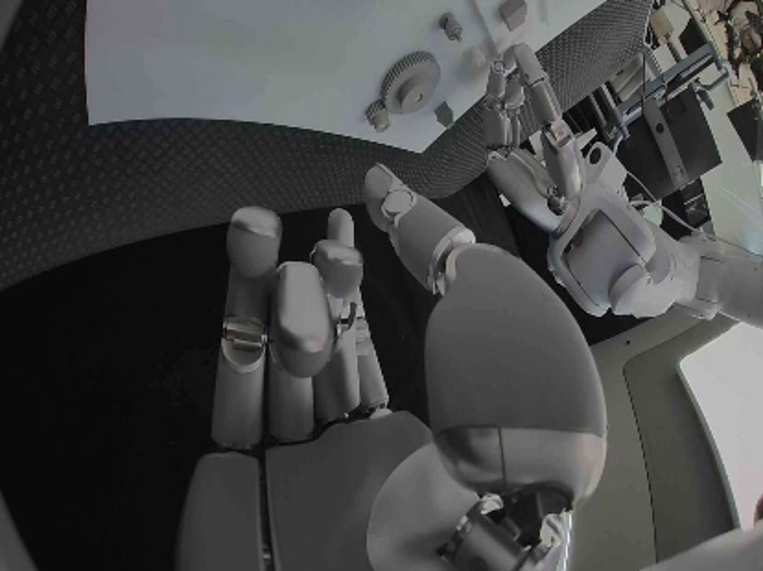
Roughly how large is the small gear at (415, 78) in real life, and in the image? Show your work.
True size: about 5.7 cm
Endpoints: (386, 108), (434, 60)
Size in the image = sqrt((434 - 386)^2 + (108 - 60)^2) = 68 px
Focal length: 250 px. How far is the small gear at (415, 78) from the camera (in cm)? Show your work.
Distance from the camera = focal length * true size / size in the image = 250 * 5.7 / 68 = 21.0 cm
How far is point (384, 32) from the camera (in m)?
0.150
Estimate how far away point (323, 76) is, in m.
0.161
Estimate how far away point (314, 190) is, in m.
0.309
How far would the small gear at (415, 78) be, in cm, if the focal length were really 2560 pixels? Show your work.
Distance from the camera = focal length * true size / size in the image = 2560 * 5.7 / 68 = 214.6 cm
